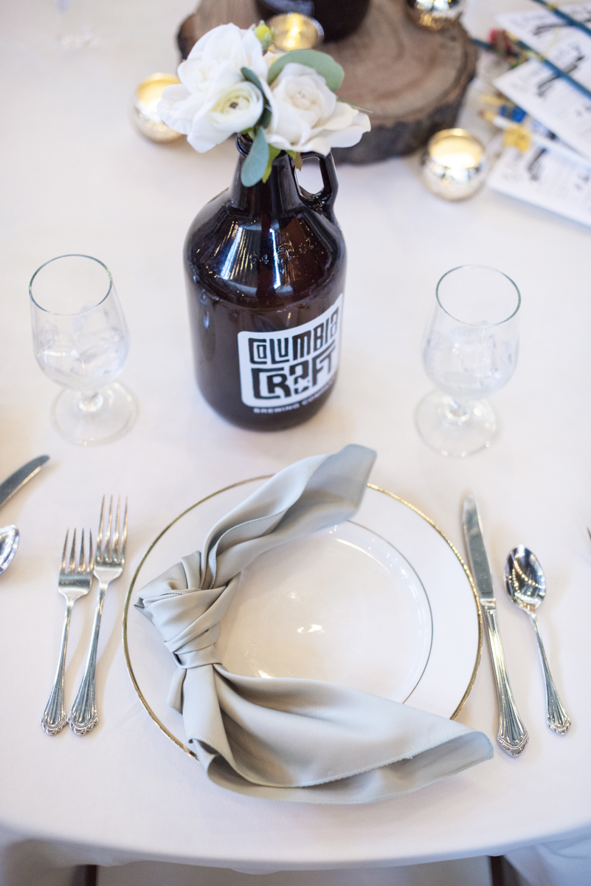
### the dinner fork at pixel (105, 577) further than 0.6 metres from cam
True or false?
true

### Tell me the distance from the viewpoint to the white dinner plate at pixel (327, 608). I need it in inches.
about 30.0 inches

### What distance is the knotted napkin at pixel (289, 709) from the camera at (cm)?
about 69.4 centimetres

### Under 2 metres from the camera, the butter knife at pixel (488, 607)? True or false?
true

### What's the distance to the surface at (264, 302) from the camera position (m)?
about 0.754 metres

